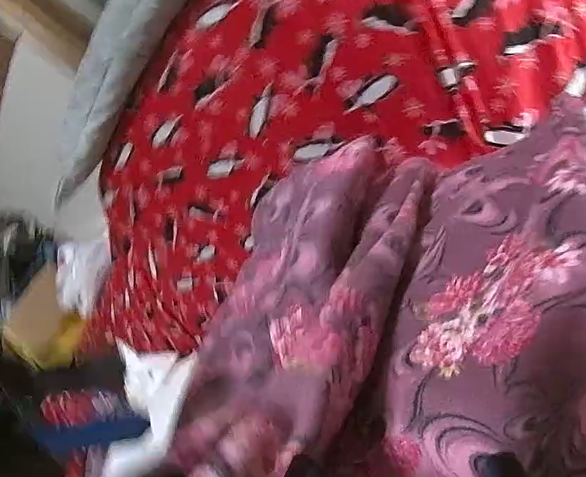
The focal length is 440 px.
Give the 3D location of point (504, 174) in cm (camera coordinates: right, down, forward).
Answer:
(9.5, -3.4, 18.8)

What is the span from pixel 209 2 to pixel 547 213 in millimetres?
360

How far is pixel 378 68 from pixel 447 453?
0.318 meters

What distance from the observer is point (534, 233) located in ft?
0.472

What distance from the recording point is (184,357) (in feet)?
2.423

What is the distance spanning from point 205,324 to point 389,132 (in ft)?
1.409

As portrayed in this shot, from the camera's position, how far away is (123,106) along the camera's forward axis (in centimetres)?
47.3

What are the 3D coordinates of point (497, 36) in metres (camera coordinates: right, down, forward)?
(0.145, -0.169, 0.296)

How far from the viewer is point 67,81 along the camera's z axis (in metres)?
0.831

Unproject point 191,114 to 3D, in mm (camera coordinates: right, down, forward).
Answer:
(-112, -135, 451)

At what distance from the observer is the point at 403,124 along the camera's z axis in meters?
0.374

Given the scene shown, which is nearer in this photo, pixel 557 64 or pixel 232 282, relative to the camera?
pixel 557 64

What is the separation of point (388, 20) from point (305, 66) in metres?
0.084

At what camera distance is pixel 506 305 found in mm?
133

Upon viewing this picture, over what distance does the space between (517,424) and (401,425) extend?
4.8 centimetres

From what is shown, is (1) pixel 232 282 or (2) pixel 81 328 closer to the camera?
(1) pixel 232 282

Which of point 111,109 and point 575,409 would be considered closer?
point 575,409

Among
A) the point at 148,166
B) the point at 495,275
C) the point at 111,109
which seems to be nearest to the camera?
the point at 495,275

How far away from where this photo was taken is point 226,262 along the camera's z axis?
1.854 ft

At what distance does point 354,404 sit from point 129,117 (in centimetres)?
44.4

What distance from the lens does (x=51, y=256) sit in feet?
3.656

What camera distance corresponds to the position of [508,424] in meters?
0.106

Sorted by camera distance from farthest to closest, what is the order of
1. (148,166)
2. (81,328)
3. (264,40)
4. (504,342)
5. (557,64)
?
(81,328)
(148,166)
(264,40)
(557,64)
(504,342)
